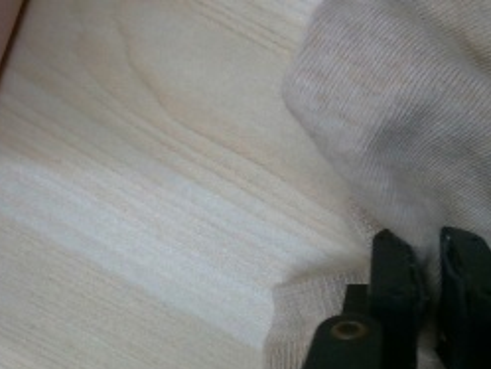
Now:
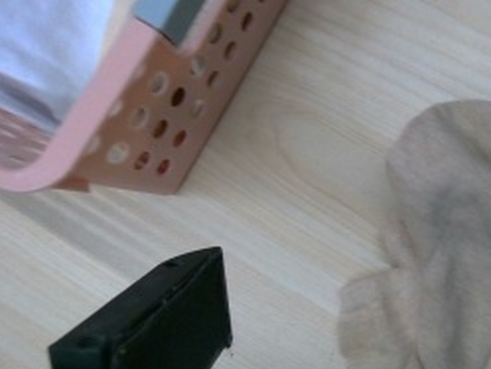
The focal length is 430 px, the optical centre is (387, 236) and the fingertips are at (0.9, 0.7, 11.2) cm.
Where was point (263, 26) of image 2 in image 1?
out of view
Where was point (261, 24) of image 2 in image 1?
out of view
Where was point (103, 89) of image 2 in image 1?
out of view
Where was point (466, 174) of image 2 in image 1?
[446, 101]
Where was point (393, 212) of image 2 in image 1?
[334, 169]
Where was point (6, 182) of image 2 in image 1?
out of view
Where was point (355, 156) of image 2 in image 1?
[267, 72]
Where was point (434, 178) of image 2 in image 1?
[380, 118]
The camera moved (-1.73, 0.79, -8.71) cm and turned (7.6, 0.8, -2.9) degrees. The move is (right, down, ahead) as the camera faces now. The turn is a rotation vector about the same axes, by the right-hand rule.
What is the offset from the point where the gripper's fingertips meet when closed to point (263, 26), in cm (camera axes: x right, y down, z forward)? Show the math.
Match in image 1: out of view, so can't triangulate
Depth by eye ≈ 20.1 cm
Right of the camera = (x - centre x) * depth / focal length = (263 - 387) * 20.1 / 430 = -5.8 cm
Down from the camera = (y - centre y) * depth / focal length = (26 - 236) * 20.1 / 430 = -9.8 cm
Offset = (right, down, depth) - fingertips = (-5.8, -9.8, 20.1) - (0.9, 0.7, 11.2) = (-6.7, -10.5, 8.9) cm
Between the fingers? no
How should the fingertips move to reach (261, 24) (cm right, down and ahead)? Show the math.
Match in image 1: out of view, so can't triangulate
Depth by eye ≈ 19.9 cm
Right of the camera = (x - centre x) * depth / focal length = (261 - 387) * 19.9 / 430 = -5.8 cm
Down from the camera = (y - centre y) * depth / focal length = (24 - 236) * 19.9 / 430 = -9.8 cm
Offset = (right, down, depth) - fingertips = (-5.8, -9.8, 19.9) - (0.9, 0.7, 11.2) = (-6.7, -10.5, 8.7) cm
Between the fingers? no
